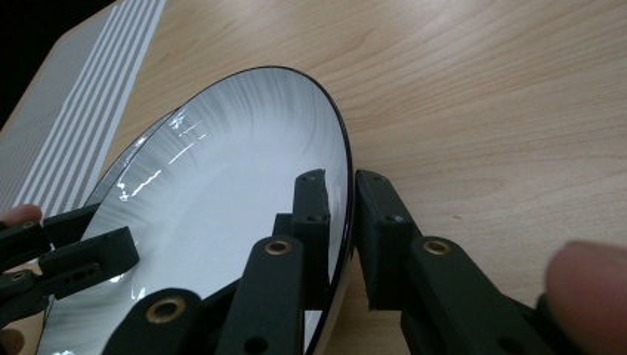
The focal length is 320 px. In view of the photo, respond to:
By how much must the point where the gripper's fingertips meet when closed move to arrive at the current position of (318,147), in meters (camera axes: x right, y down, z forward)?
(-0.006, -0.020, 0.035)

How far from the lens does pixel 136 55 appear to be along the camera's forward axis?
1.296 feet

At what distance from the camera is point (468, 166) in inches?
5.93

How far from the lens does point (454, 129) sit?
16.2 centimetres

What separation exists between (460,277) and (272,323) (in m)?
0.036

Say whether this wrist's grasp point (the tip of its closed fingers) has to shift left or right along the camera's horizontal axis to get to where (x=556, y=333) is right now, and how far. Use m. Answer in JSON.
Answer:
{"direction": "right", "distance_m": 0.031}

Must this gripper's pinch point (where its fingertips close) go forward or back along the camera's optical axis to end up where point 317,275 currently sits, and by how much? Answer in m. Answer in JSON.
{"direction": "back", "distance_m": 0.036}

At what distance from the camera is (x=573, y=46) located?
154mm

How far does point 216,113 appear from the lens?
19.8cm

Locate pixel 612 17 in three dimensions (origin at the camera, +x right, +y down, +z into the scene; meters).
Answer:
(0.142, -0.076, 0.152)

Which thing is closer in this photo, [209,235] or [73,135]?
[209,235]

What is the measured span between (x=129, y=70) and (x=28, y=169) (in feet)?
0.564

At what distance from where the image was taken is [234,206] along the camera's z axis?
185mm

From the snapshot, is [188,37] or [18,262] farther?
[188,37]

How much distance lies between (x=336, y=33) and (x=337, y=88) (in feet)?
0.181

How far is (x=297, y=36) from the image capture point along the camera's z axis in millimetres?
259

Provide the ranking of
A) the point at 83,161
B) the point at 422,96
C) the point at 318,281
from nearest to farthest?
1. the point at 318,281
2. the point at 422,96
3. the point at 83,161

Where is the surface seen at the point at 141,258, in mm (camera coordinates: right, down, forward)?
(-104, 49, 194)

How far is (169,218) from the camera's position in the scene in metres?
0.204

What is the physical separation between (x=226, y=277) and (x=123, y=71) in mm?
346

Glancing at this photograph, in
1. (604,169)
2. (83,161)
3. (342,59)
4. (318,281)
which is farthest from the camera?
(83,161)

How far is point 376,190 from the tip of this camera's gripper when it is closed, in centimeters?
2.5

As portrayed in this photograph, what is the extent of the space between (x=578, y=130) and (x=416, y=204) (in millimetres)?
74

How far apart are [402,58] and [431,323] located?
17.3 centimetres

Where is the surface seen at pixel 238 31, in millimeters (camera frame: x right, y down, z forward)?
(-71, -139, 306)

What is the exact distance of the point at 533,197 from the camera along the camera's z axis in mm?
133

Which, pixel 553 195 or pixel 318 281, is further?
pixel 553 195
